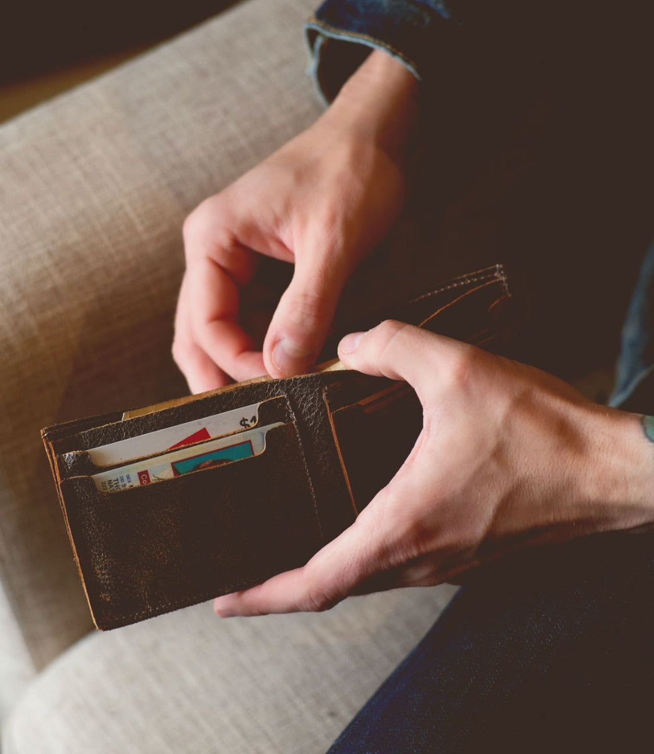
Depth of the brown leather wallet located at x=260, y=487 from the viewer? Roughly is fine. 41 cm
